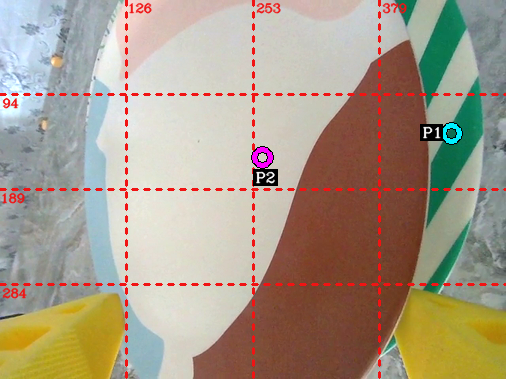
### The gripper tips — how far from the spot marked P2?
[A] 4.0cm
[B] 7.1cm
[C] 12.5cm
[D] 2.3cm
[B] 7.1cm

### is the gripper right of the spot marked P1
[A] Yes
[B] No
[B] No

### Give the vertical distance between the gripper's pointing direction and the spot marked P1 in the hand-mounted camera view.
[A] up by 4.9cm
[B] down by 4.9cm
[A] up by 4.9cm

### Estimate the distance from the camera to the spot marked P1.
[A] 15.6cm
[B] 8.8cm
[B] 8.8cm

